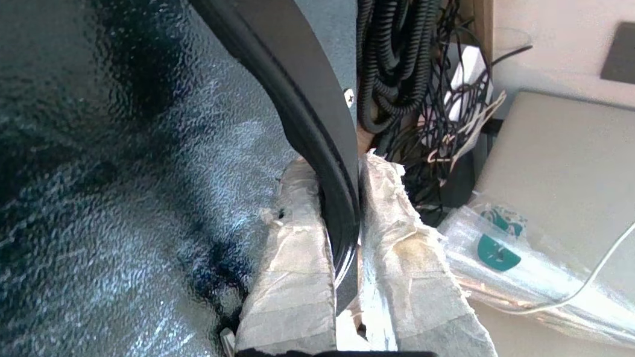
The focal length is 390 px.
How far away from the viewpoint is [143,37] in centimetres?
18.6

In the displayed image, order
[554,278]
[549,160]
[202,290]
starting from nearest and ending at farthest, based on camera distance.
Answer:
1. [202,290]
2. [554,278]
3. [549,160]

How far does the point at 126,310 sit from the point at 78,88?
12.9 cm

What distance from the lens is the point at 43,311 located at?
7.15 inches

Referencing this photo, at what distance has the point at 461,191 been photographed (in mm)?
1013

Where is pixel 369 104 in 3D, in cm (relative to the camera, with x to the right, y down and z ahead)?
(8.6, -12.3, 65.0)

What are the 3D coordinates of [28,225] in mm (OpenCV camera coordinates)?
(-126, 20, 166)

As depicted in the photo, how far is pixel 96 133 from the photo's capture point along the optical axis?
0.180m

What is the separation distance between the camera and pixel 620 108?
3.001 ft

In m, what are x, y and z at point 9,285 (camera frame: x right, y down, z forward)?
(-0.134, 0.047, 0.166)

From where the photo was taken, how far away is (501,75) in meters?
1.014

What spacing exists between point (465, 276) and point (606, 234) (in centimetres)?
35.5

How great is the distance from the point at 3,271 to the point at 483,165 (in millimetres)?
1052

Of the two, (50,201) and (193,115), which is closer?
(50,201)

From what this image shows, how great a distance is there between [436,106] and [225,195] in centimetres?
64.4

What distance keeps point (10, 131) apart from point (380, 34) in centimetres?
48.4

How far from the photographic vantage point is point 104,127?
0.183m

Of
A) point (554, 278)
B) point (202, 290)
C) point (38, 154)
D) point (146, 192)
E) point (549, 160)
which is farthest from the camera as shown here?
point (549, 160)

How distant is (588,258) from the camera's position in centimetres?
82.4

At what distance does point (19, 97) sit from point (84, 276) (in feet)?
0.306

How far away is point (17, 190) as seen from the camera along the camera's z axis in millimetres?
159

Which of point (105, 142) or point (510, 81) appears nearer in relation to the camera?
point (105, 142)

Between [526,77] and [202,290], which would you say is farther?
[526,77]
